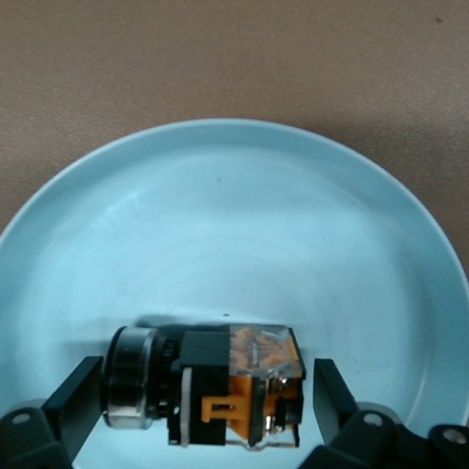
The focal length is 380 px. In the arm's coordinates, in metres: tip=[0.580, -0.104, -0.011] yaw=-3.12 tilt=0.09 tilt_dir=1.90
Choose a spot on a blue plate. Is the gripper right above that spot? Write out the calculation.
Blue plate: at (219, 234)
Spot straight below the gripper: (209, 381)
Offset right in the image ≈ 0.006 m
Offset up in the image ≈ 0.066 m
Image right, in the arm's axes = (cos(yaw), sin(yaw)) = (cos(-3.12), sin(-3.12)) = (-1.000, -0.022)
Image up, in the arm's axes = (-sin(yaw), cos(yaw)) = (0.022, -1.000)
Move = offset right × image right + offset up × image up = 0.006 × (-1.000, -0.022) + 0.066 × (0.022, -1.000) = (-0.005, -0.066) m
Target = tip + move = (0.580, -0.104) + (-0.005, -0.066) = (0.575, -0.170) m
Distance to move = √((-0.005)² + (-0.066)²) = 0.066 m
Lined up (within 0.02 m)? 0.066 ≥ 0.02, so no
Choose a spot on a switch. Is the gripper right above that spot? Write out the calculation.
Switch: at (211, 384)
Spot straight below the gripper: (209, 381)
Offset right in the image ≈ 0.002 m
Offset up in the image ≈ 0.022 m
Image right, in the arm's axes = (cos(yaw), sin(yaw)) = (cos(-3.12), sin(-3.12)) = (-1.000, -0.022)
Image up, in the arm's axes = (-sin(yaw), cos(yaw)) = (0.022, -1.000)
Move = offset right × image right + offset up × image up = 0.002 × (-1.000, -0.022) + 0.022 × (0.022, -1.000) = (-0.002, -0.022) m
Target = tip + move = (0.580, -0.104) + (-0.002, -0.022) = (0.578, -0.126) m
Distance to move = √((-0.002)² + (-0.022)²) = 0.022 m
Lined up (within 0.02 m)? 0.022 ≥ 0.02, so no
